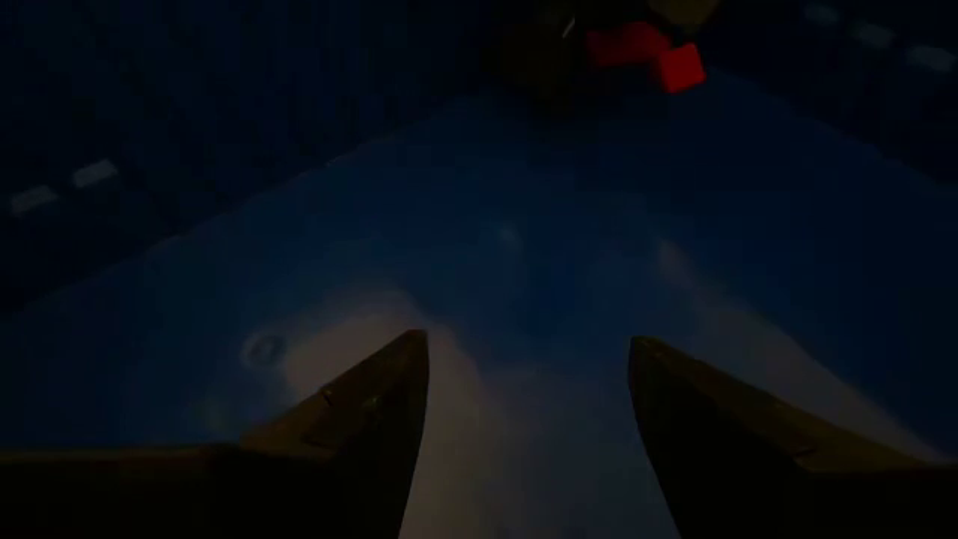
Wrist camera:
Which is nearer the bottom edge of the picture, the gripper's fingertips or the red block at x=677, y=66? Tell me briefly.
The gripper's fingertips are nearer the bottom of the picture than the red block at x=677, y=66.
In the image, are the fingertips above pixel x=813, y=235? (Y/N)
N.
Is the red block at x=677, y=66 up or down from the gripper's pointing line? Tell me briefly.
Go up.
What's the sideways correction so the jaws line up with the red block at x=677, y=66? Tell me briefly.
Best guess: 13.3 centimeters right.
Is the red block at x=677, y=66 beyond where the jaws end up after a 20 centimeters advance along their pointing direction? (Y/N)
Y
